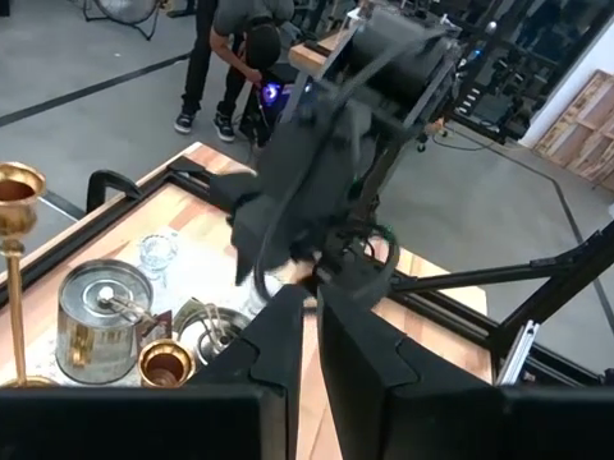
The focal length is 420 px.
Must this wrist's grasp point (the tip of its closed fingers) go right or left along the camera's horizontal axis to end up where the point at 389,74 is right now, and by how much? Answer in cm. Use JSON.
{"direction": "right", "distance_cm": 6.0}

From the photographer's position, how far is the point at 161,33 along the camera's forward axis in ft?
12.753

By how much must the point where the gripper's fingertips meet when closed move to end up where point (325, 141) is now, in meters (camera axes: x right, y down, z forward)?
(0.010, -0.078, 0.164)

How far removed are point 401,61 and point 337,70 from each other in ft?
0.167

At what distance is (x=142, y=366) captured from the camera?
24.0 cm

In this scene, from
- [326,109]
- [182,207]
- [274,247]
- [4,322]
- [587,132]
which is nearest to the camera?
[326,109]

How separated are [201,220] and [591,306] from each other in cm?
324.9

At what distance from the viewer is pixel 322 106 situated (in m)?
0.276

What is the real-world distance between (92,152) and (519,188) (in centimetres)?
392.2

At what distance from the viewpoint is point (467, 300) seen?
937mm

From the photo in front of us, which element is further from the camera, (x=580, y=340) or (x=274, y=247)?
(x=580, y=340)

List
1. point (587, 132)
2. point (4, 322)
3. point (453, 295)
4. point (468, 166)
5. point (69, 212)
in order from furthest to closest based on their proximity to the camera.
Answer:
point (587, 132) > point (468, 166) > point (69, 212) > point (453, 295) > point (4, 322)

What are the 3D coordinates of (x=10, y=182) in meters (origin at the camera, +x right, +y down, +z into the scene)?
(-0.147, -0.024, 0.193)

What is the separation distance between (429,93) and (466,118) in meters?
1.884

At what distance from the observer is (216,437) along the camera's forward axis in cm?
3.5

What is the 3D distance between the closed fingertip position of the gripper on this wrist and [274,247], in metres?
0.202

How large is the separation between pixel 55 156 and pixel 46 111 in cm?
44.8

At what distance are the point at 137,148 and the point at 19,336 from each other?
2335 mm

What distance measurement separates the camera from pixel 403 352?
2.75 inches

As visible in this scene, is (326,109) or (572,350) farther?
(572,350)

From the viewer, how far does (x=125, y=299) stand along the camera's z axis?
350mm

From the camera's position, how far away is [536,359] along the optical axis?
0.864 m

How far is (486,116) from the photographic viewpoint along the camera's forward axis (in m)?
1.971

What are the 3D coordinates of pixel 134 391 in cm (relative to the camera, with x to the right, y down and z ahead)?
(-1.5, 1.4, 3.4)

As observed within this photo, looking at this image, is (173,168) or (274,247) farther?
(173,168)

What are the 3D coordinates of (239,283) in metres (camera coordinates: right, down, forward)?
(-0.077, 0.060, 0.465)

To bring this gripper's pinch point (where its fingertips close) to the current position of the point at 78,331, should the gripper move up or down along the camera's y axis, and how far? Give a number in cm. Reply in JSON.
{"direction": "down", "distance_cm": 6.4}
